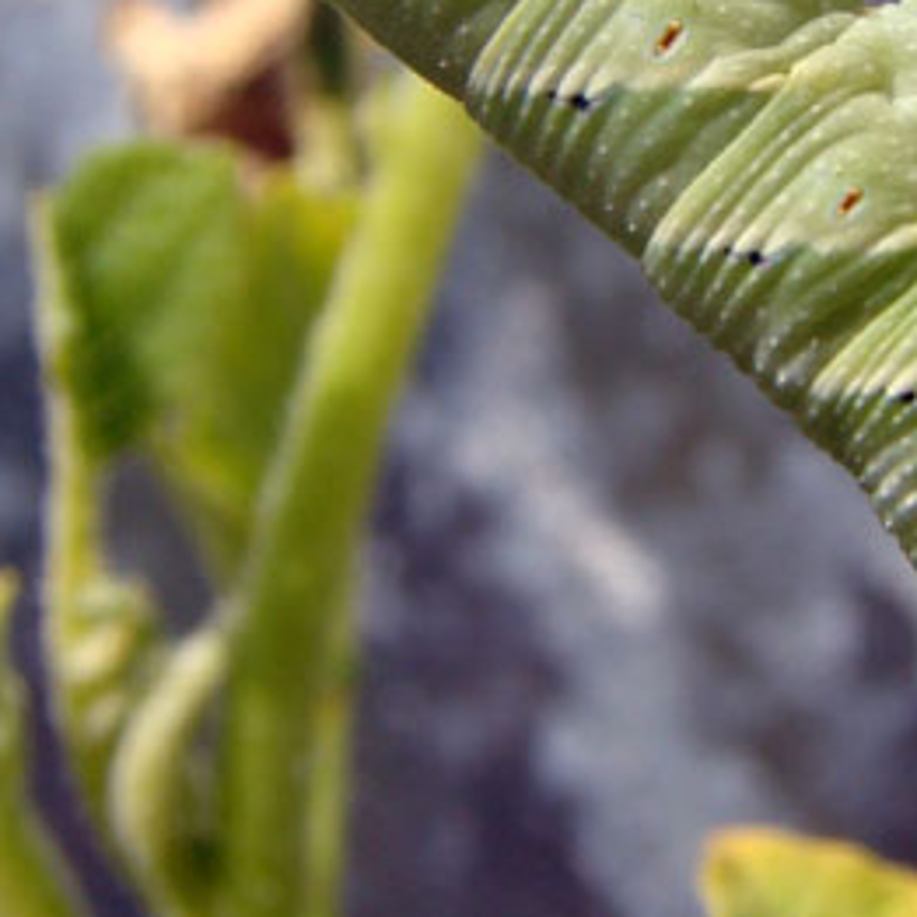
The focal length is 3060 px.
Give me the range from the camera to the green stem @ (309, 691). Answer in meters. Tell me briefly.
Estimated at 0.133 m.
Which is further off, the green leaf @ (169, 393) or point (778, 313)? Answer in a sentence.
The green leaf @ (169, 393) is farther.
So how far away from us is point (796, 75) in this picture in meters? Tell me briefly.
0.101 m or so.
